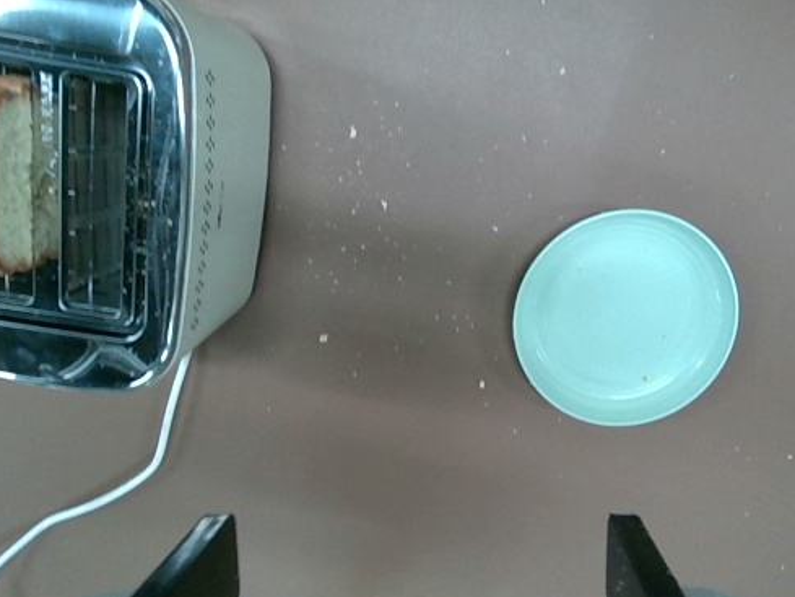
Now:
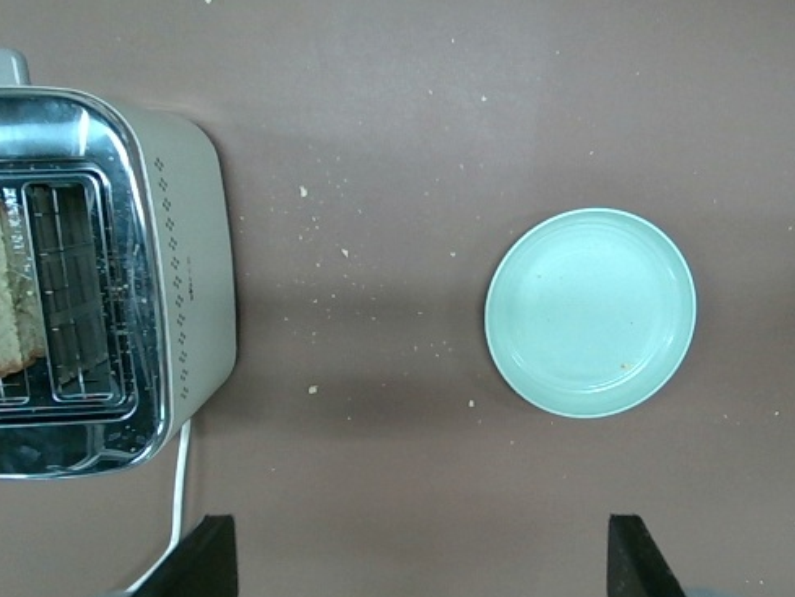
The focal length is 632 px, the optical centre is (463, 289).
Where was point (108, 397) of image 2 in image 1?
[115, 315]
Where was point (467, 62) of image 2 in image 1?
[553, 28]
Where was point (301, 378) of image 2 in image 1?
[314, 324]
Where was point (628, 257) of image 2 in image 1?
[676, 269]
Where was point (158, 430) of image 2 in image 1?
[161, 357]
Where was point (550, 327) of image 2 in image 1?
[579, 324]
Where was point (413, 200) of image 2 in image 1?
[466, 164]
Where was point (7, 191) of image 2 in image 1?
[44, 76]
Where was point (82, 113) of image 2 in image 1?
[136, 5]
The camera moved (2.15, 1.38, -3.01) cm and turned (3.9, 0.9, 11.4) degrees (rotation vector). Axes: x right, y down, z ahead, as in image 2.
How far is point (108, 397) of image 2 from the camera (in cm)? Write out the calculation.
Same point in image 1: (115, 315)
Lens distortion: small
With the camera's turn undone = (115, 315) rotated by (-3.9, -0.9, -11.4) degrees = (115, 429)
Parallax in y = 429 − 397 = 32 px
Pixels from centre = 429 − 289 = 140 px
Depth = (focal length × move down − pixels from centre × move ahead) ÷ parallax = (632 × 1.38 − 140 × (-3.01)) ÷ 32 = (872.16 − (-421.4)) ÷ 32 = 1293.56 ÷ 32 = 40.4 cm
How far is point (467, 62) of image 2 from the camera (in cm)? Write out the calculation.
Same point in image 1: (553, 28)
Lens distortion: small
With the camera's turn undone = (553, 28) rotated by (-3.9, -0.9, -11.4) degrees = (493, 66)
Parallax in x = 493 − 467 = 26 px
Pixels from centre = 493 − 463 = 30 px
Depth = (focal length × move right − pixels from centre × move ahead) ÷ parallax = (632 × 2.15 − 30 × (-3.01)) ÷ 26 = (1358.8 − (-90.3)) ÷ 26 = 1449.1 ÷ 26 = 55.7 cm
